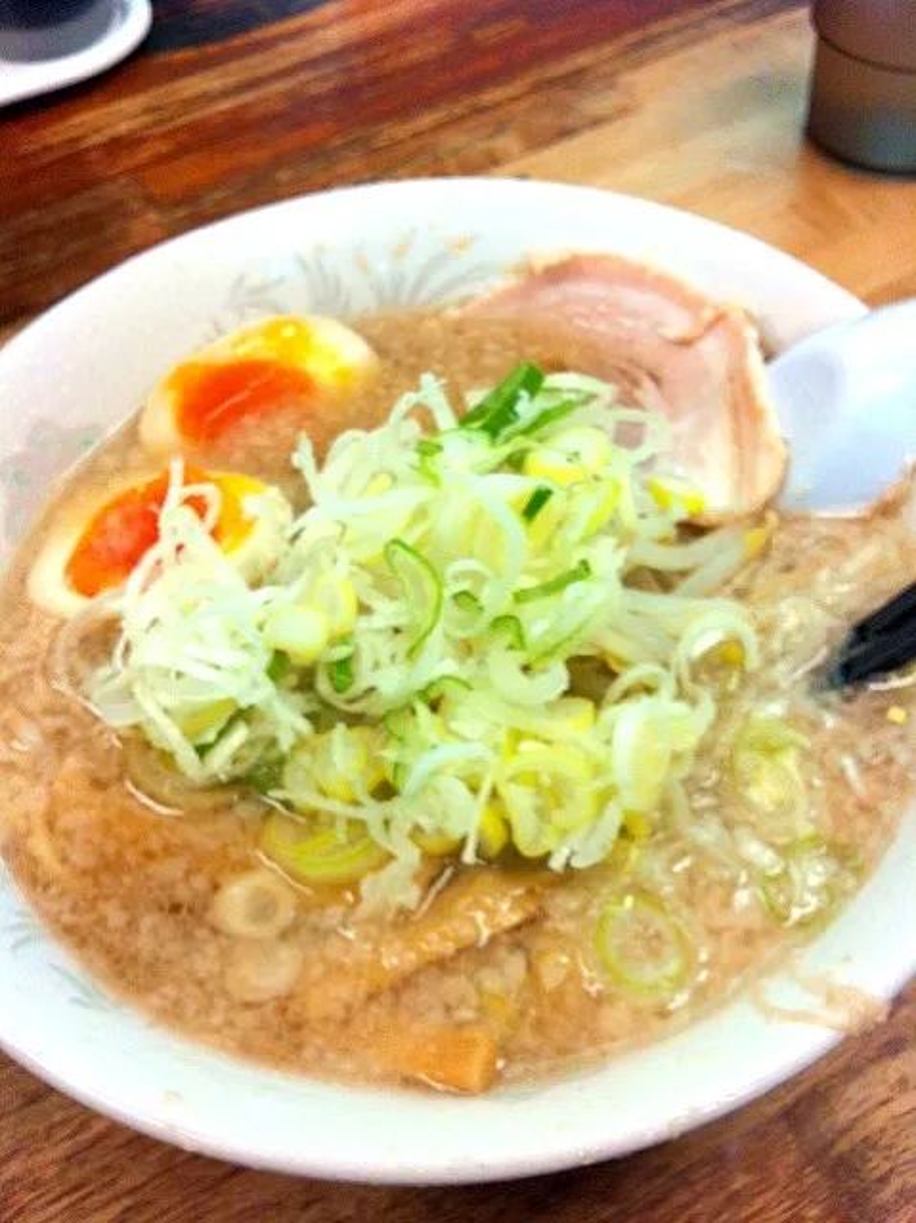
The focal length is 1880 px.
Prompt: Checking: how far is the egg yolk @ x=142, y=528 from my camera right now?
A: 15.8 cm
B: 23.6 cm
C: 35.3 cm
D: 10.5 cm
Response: C

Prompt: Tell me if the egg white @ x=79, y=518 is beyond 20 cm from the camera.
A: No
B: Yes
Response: B

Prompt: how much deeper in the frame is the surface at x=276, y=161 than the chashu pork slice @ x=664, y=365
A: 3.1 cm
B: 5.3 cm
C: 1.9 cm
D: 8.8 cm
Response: D

